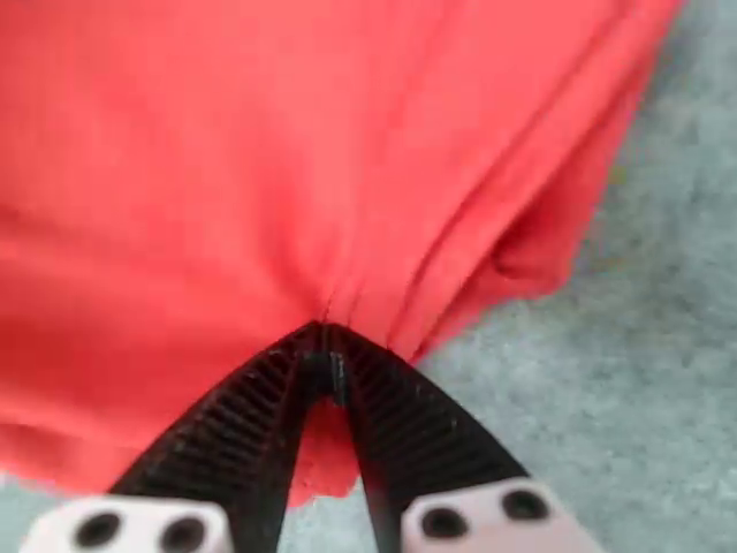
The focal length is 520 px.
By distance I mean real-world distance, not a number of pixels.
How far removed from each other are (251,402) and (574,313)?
2.94 inches

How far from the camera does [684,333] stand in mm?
121

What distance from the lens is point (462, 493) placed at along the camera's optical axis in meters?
0.078

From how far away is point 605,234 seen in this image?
11.0cm

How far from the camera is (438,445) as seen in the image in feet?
0.300

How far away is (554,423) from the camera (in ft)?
0.452

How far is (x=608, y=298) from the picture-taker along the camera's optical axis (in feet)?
0.389

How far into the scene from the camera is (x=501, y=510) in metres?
0.076

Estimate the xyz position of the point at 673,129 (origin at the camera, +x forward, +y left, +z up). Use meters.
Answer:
(0.099, -0.059, 0.027)

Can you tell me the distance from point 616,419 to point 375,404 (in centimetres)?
7.3

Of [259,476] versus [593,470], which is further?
[593,470]

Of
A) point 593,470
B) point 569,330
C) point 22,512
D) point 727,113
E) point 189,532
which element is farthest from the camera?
point 22,512

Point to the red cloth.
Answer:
(232,149)

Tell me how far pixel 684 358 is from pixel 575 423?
0.031 meters

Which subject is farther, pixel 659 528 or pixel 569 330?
pixel 659 528

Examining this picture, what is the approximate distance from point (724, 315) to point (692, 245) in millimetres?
21

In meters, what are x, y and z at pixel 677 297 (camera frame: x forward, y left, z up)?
(0.117, -0.070, -0.006)

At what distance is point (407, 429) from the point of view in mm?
95
